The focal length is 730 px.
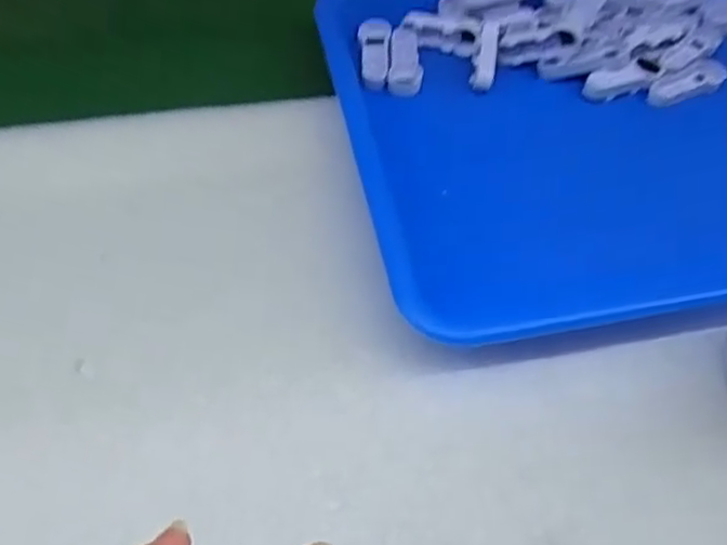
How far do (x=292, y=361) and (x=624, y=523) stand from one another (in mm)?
153

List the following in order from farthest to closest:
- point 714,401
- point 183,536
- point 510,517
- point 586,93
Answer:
point 586,93 → point 714,401 → point 510,517 → point 183,536

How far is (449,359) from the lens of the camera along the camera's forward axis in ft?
1.094

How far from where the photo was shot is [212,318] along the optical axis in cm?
33.9

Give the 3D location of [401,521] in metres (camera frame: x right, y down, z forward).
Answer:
(0.015, 0.097, 0.284)

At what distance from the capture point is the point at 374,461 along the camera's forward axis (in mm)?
298

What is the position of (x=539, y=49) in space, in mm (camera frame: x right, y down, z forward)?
(104, -133, 435)

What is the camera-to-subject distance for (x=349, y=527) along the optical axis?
284 mm

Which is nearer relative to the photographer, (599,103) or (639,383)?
(639,383)

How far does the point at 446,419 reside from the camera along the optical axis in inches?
12.32

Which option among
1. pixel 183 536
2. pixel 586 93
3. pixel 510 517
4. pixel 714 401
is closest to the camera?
pixel 183 536

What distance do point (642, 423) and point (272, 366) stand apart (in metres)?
0.165

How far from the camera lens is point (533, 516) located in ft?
0.953

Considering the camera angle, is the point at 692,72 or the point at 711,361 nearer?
the point at 711,361

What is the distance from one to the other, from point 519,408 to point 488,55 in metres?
0.211

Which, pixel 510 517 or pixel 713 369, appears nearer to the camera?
pixel 510 517

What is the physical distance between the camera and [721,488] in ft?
0.998

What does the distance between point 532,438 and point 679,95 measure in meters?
0.240

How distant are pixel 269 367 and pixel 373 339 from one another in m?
0.049

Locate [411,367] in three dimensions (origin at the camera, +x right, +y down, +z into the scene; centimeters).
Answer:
(2.2, 4.2, 32.7)

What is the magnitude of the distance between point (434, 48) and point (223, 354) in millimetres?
237

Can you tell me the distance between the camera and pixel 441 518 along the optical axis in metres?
0.285

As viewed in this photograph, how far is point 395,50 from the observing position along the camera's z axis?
0.433 m
